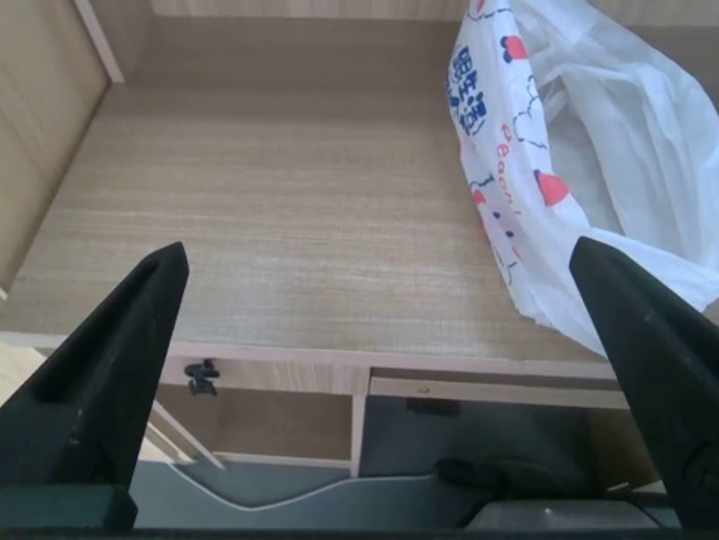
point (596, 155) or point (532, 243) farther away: point (596, 155)
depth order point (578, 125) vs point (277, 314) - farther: point (578, 125)
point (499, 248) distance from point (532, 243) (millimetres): 45
